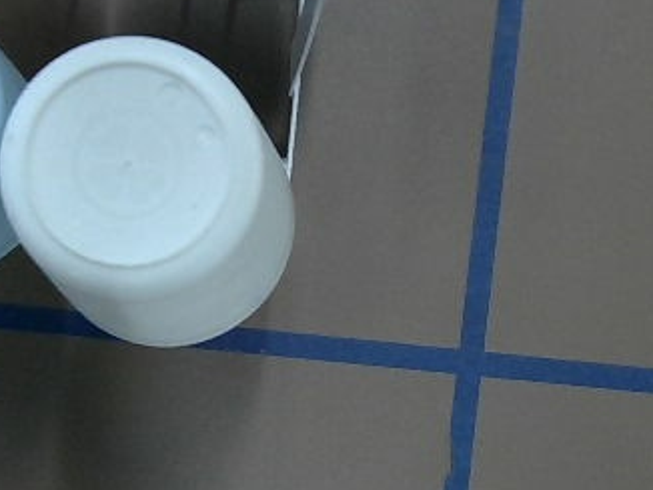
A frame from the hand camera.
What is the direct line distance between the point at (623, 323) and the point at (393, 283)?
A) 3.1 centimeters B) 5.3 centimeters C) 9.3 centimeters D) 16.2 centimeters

C

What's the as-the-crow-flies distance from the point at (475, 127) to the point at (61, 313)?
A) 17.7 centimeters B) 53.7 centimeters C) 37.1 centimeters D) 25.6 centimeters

A

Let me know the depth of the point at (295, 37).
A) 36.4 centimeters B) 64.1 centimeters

A

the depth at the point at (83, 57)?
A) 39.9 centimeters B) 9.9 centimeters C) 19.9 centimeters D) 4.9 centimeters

C

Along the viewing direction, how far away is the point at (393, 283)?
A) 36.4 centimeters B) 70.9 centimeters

A

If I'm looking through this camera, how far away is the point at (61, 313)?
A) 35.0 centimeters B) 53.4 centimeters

A

